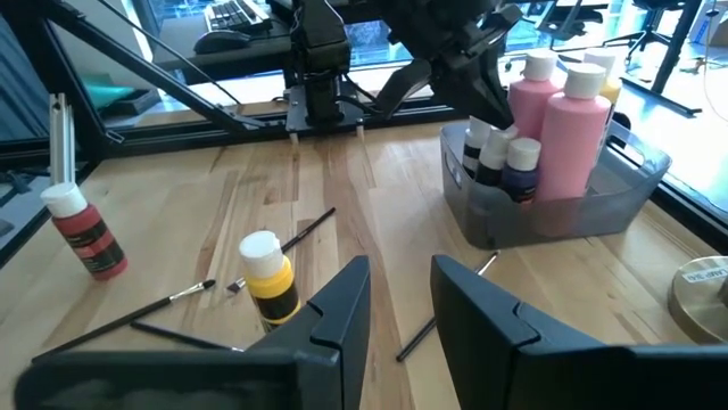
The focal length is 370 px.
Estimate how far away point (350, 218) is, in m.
0.427
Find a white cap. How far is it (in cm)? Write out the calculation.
Pixel: (61, 197)
Edges: (55, 184), (73, 215)
Size in the image = sqrt((73 - 55)**2 + (215 - 184)**2) = 36 px
Real size ~ 3.1 cm
Distance from the camera = focal length * real size / size in the image = 370 * 3.1 / 36 = 31.9 cm
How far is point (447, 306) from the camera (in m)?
0.090
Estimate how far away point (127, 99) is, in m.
2.922
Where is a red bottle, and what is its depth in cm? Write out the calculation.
Pixel: (76, 220)
Edges: (52, 185), (117, 274)
Size in the image = sqrt((117 - 52)**2 + (274 - 185)**2) = 110 px
Real size ~ 10.1 cm
Distance from the camera = focal length * real size / size in the image = 370 * 10.1 / 110 = 34.0 cm
